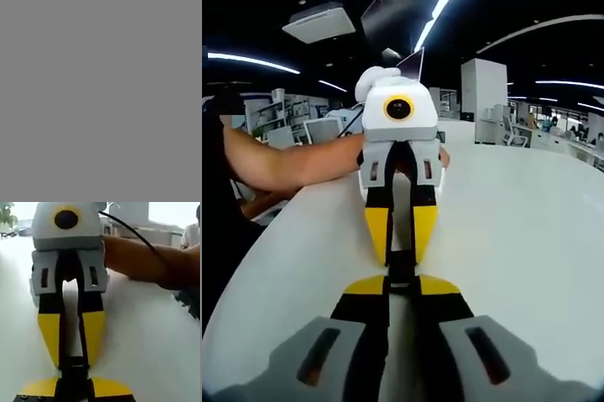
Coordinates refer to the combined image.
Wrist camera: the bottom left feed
Taking depth into account, pixel (177, 304) and pixel (5, 218) are eighty-four centimetres apart.
The depth of pixel (45, 398) is eight centimetres.
Pixel (173, 216) lies at a distance from pixel (45, 398) of about two hundred eighty-four centimetres.
The distance from pixel (13, 332) to pixel (0, 364) is five centimetres.
From the lens, pixel (29, 235) is about one hundred four centimetres away.
